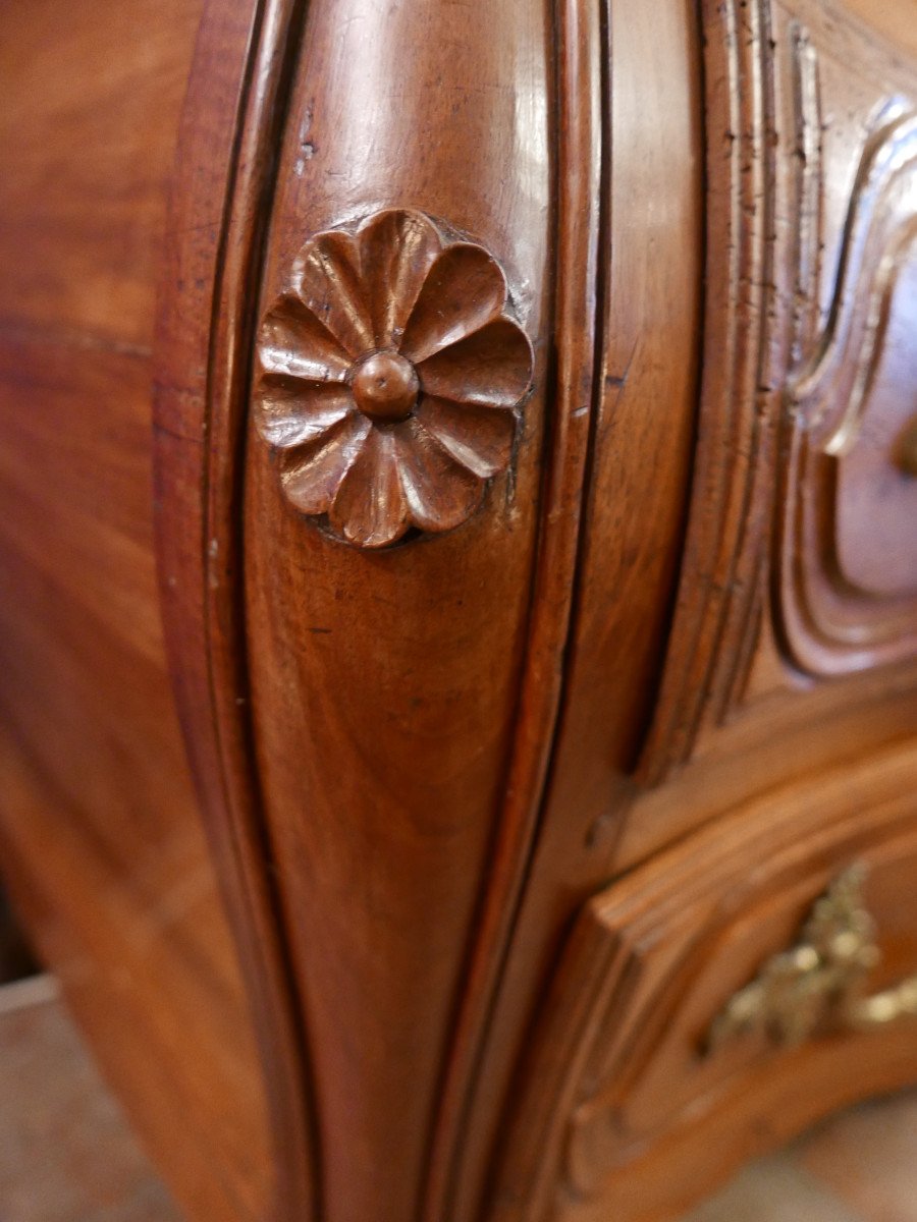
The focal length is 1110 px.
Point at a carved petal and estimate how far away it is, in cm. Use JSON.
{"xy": [395, 268], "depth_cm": 20.6}
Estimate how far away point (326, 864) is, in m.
0.262
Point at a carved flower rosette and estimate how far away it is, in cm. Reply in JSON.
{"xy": [391, 378], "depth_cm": 20.5}
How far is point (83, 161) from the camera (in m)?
0.286
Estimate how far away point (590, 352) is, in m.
0.219
